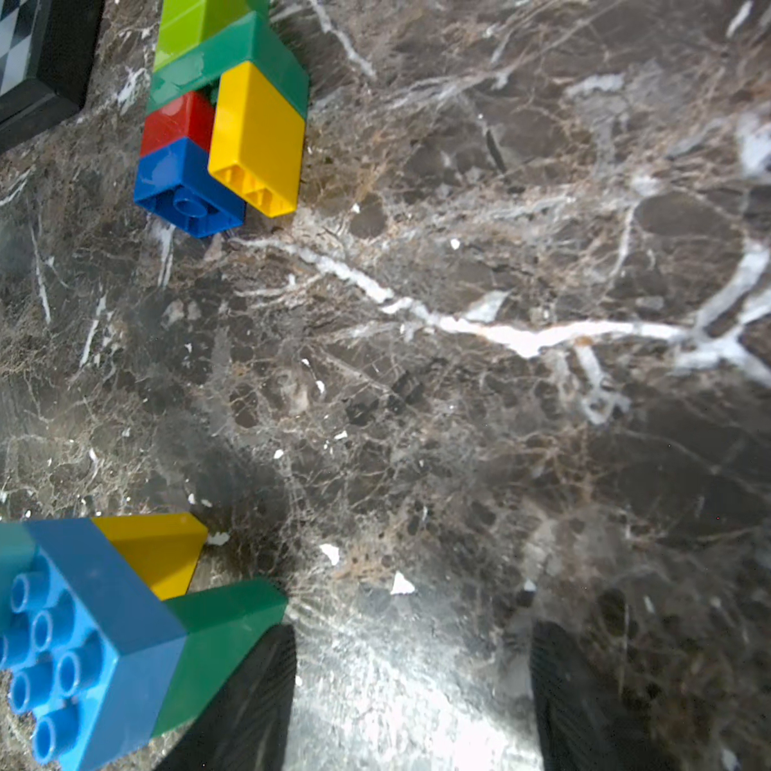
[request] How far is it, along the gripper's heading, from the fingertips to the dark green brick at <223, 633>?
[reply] about 24 mm
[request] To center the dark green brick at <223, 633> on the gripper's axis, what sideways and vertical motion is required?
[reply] 56 mm to the left / 30 mm down
